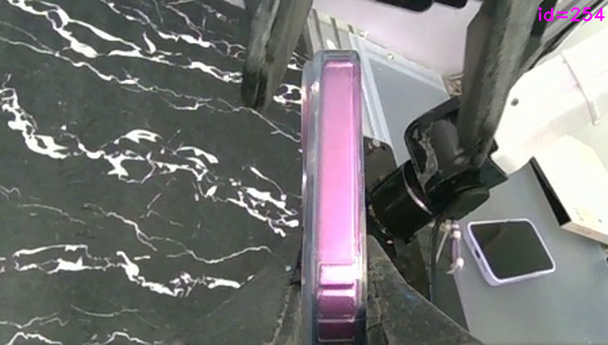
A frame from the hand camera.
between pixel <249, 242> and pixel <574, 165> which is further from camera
Pixel <574, 165>
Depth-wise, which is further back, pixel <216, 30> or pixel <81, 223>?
Pixel <216, 30>
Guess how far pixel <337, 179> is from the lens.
10.7 centimeters
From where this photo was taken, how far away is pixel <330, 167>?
10.8 centimeters
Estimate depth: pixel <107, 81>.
48.3 centimeters
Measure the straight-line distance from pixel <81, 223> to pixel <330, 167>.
33.4 centimeters
